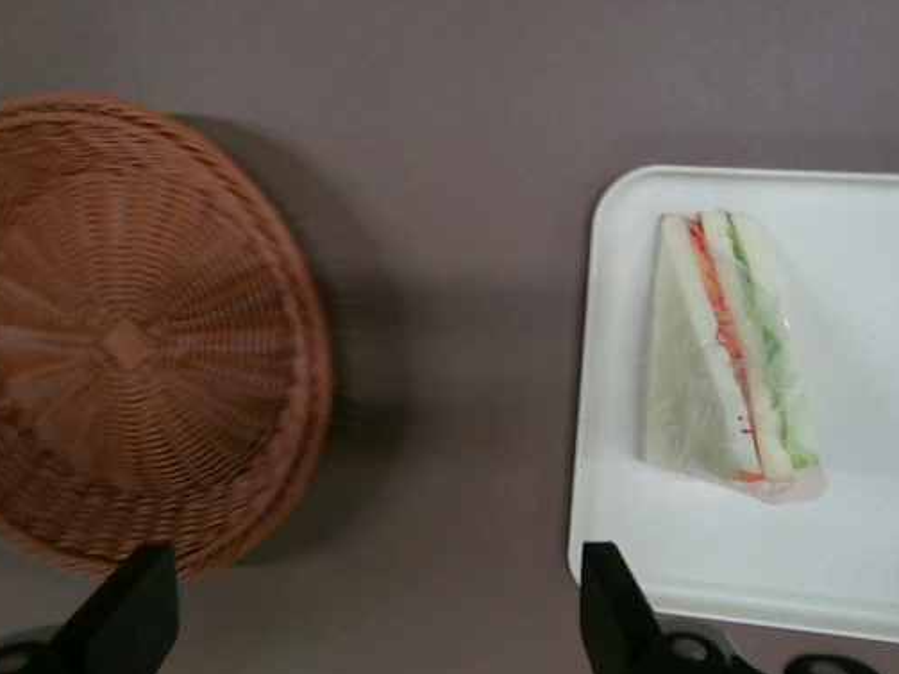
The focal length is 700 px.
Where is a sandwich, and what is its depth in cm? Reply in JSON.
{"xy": [730, 422], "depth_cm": 38.4}
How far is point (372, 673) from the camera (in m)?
0.477
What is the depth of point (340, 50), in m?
0.388
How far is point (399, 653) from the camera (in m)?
0.470
